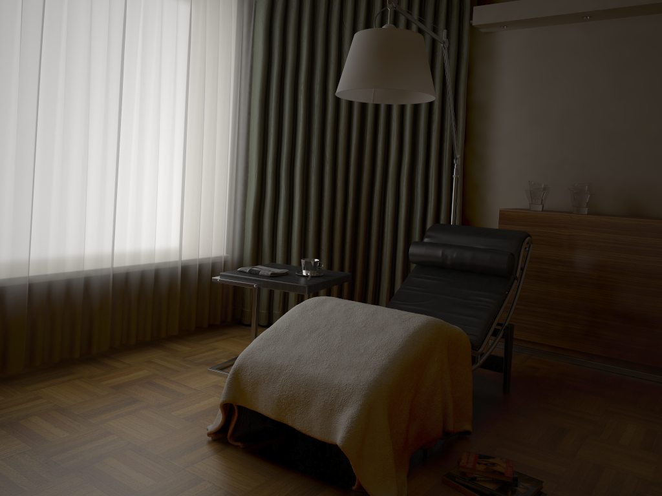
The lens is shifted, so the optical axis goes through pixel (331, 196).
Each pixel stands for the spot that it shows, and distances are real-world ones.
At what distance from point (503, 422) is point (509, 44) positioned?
2.67 meters

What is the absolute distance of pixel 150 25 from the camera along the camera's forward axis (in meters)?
3.22

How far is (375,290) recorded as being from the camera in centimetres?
414

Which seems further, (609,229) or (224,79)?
(224,79)

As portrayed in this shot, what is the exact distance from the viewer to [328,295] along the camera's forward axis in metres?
4.01

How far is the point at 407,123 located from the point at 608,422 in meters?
2.23

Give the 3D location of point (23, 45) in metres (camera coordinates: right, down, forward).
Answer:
(-1.42, -0.70, 2.65)

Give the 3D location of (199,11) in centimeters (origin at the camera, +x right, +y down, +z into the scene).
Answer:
(-80, -113, 349)

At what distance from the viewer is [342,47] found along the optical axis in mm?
3922

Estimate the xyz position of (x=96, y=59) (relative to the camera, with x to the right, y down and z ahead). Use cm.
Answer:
(-122, -71, 297)

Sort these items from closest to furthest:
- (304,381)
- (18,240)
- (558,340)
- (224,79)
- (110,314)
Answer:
1. (304,381)
2. (18,240)
3. (110,314)
4. (558,340)
5. (224,79)

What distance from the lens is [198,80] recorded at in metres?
3.53

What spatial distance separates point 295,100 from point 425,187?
1118 mm

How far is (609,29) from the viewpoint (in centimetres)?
372

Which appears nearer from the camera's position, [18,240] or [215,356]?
[18,240]

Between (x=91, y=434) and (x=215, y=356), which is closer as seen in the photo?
(x=91, y=434)

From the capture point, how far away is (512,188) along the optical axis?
4.07m

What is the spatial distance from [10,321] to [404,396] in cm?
189

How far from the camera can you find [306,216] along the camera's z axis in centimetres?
391

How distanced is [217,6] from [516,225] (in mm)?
2345

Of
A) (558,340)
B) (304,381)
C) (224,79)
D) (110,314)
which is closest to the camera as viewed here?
(304,381)

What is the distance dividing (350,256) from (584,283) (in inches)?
58.9

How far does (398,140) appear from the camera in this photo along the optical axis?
4.02 m
